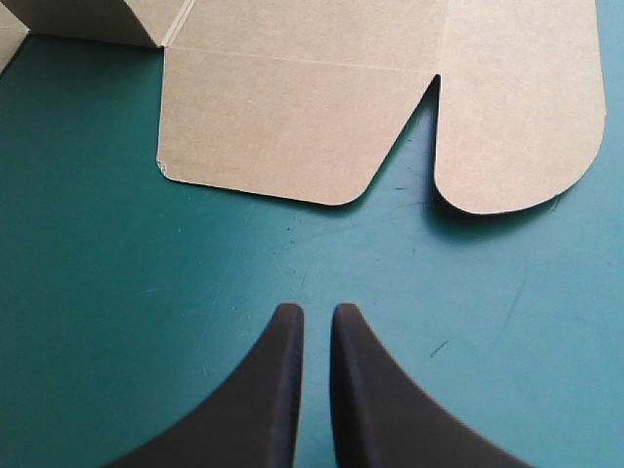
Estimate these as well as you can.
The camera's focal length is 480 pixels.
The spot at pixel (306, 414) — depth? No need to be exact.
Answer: About 21 centimetres.
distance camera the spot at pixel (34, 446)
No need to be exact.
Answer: About 21 centimetres.
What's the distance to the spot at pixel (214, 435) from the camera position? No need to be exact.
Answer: About 7 centimetres.
